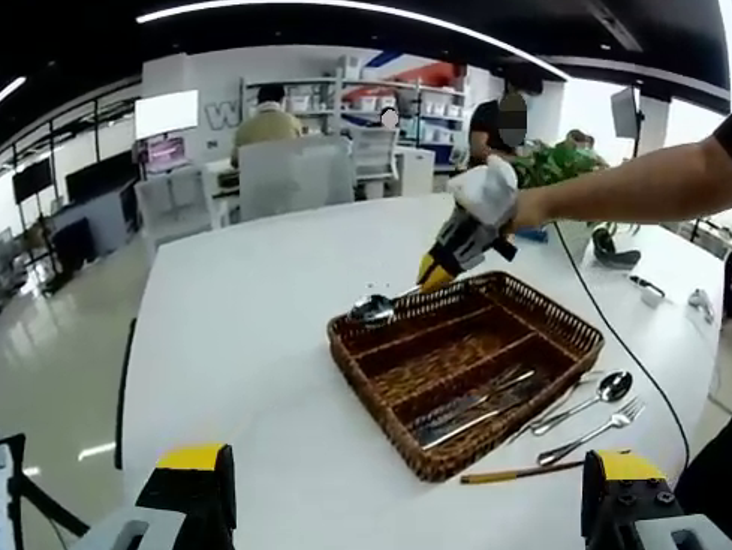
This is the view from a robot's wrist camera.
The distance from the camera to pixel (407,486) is 0.264 m.
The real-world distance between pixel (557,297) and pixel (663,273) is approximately 0.580 m.
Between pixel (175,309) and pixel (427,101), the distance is 5.140 m.
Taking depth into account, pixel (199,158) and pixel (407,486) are 4.752 m apart.
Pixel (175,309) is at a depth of 0.558 m.
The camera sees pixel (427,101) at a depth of 4.577 m.
